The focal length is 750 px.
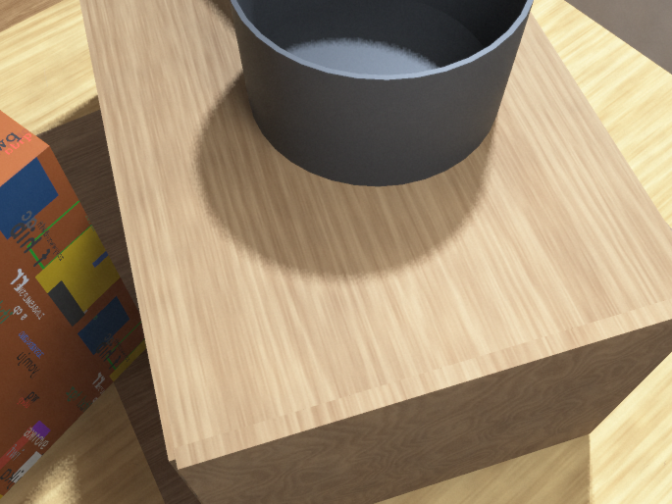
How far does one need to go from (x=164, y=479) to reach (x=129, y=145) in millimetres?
285

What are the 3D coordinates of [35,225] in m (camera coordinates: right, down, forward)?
(-0.181, -0.016, 0.447)

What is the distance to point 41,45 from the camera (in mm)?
844

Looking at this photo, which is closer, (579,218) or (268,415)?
(268,415)

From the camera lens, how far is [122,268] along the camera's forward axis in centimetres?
69.7

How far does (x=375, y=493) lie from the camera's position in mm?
559

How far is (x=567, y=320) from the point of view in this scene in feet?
1.32

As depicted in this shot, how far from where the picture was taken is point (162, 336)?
39.9cm

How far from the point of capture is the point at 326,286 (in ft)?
1.36

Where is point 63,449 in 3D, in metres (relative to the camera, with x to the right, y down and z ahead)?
(-0.225, 0.163, 0.615)

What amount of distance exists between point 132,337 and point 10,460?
0.13 metres

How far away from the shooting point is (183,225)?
434 mm

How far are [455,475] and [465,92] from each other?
331 mm

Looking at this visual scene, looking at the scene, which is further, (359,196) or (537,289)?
(359,196)

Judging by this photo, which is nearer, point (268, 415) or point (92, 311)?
point (268, 415)

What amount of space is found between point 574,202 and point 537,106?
0.07 meters

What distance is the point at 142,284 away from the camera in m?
0.41

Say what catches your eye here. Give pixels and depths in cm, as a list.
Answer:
- box [15, 309]: 47.6 cm
